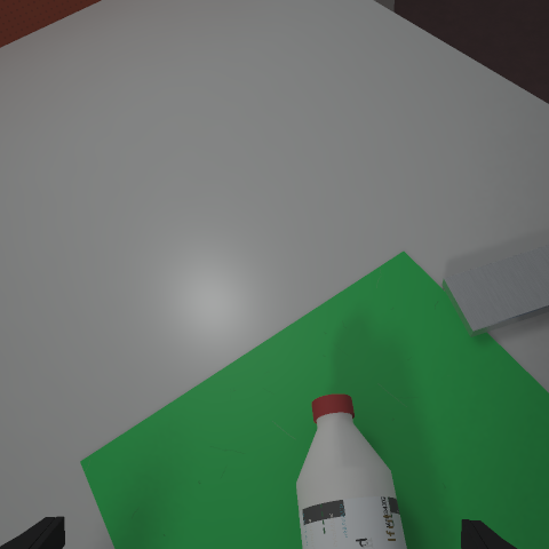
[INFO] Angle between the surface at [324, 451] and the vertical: 53°
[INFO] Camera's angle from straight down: 34°
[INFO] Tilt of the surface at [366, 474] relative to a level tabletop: 28°
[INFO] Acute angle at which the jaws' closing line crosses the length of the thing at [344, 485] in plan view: 84°
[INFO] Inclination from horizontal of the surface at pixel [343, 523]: 7°
